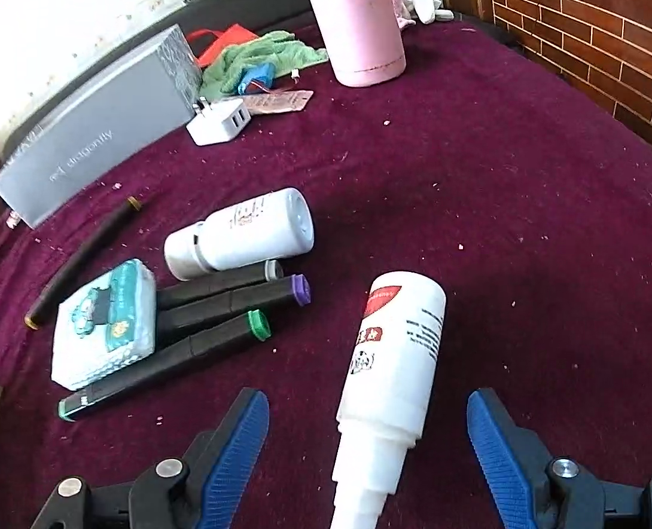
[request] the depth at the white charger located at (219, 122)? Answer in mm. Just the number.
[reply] 289
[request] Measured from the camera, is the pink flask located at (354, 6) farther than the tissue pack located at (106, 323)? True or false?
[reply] true
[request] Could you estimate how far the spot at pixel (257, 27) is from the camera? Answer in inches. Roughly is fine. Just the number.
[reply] 44
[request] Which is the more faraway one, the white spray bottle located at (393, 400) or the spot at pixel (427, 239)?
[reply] spot at pixel (427, 239)
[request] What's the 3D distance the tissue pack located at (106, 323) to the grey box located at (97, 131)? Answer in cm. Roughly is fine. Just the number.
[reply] 29
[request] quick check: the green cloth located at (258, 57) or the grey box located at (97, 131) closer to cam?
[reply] grey box
